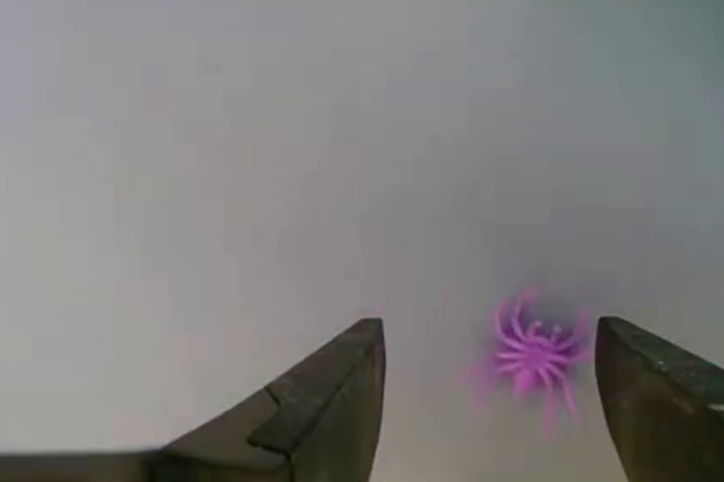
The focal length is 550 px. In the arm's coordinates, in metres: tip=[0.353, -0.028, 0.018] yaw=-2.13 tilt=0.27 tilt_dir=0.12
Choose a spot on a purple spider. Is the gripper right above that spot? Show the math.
Purple spider: at (536, 355)
Where the gripper would land: (499, 319)
Gap right in the picture ≈ 0.009 m
Gap up in the picture ≈ -0.009 m
Picture right, in the arm's axes = (cos(yaw), sin(yaw)) = (cos(-2.13), sin(-2.13)) = (-0.531, -0.848)
Picture up, in the arm's axes = (-sin(yaw), cos(yaw)) = (0.848, -0.531)
Move = gap right * picture right + gap up * picture up = 0.009 * (-0.531, -0.848) + (-0.009) * (0.848, -0.531) = (-0.012, -0.003) m
Goal = tip + move = (0.353, -0.028) + (-0.012, -0.003) = (0.341, -0.031) m
Length of the move = sqrt((-0.012)^2 + (-0.003)^2) = 0.012 m
Lined up (within 0.02 m)? 0.012 < 0.02, so yes
